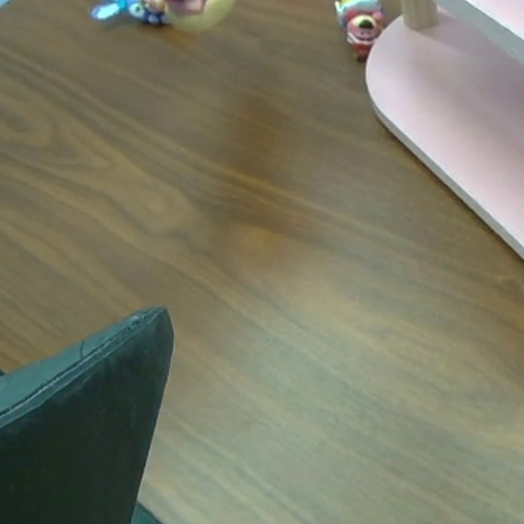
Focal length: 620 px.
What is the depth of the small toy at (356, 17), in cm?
55.3
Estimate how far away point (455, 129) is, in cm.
46.5
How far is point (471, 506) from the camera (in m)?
0.352
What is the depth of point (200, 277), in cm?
47.0
